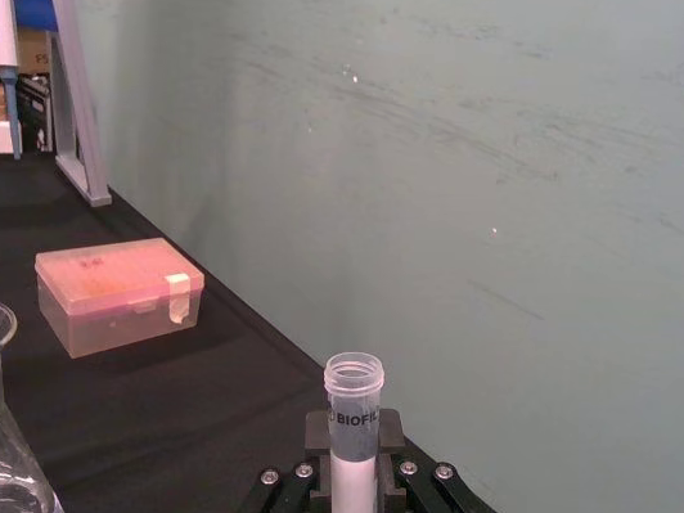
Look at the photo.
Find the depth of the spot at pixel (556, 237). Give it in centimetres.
64.4 cm
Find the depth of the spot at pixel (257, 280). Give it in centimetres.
109.3 cm
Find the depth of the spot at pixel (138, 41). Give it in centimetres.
124.2 cm
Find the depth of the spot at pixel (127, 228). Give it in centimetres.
60.4 cm
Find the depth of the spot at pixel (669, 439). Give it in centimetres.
59.8 cm
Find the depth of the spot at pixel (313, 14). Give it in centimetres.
84.8 cm
